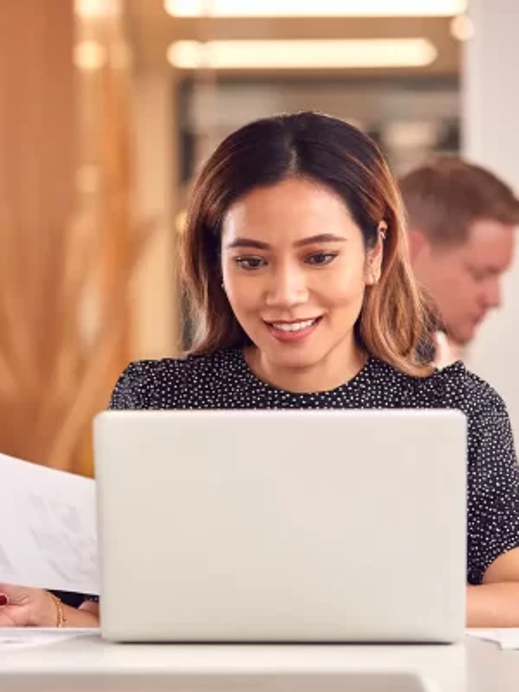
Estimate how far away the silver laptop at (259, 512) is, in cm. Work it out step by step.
Opposite edges: (97, 526), (467, 526)
Actual span ≈ 37.3 cm
Span in the image = 467 − 97 = 370 px
Focal length ≈ 2260 px
Distance from the camera = focal length × actual span ÷ span in the image = 2260 × 37.3 ÷ 370 = 227.8 cm
